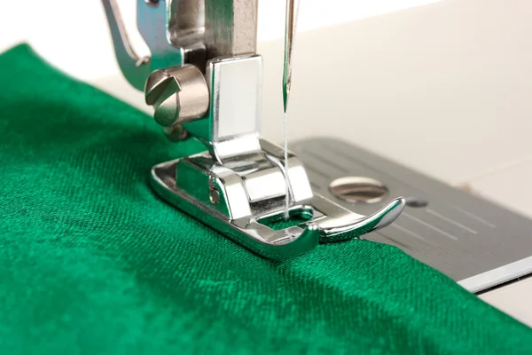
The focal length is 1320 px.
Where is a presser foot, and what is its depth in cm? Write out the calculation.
Pixel: (262, 203)
Edge pixels: (152, 177), (387, 224)
Size in pixels = sqrt((387 - 152)^2 + (224 - 177)^2) = 240 px
Actual size ≈ 3.1 cm
Distance from the camera = focal length * actual size / size in pixels = 1320 * 3.1 / 240 = 17.1 cm
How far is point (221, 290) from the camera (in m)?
0.150
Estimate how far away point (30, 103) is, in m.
0.206
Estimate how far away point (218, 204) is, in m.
0.169
